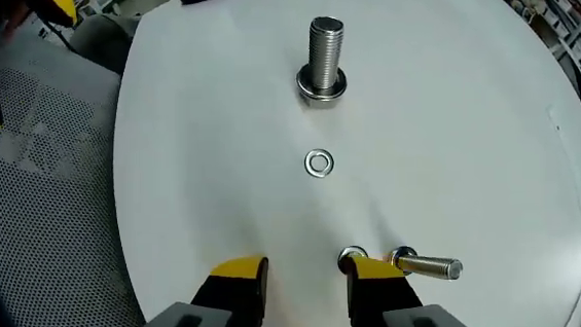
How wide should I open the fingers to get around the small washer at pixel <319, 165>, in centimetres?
2.0 cm.
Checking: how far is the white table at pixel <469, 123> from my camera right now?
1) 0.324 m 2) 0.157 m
2)
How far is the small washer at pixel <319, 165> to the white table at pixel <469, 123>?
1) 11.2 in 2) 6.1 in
2)
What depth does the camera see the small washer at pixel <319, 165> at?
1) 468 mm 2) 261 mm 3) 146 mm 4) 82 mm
3)
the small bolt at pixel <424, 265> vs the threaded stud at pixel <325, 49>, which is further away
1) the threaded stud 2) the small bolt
1)
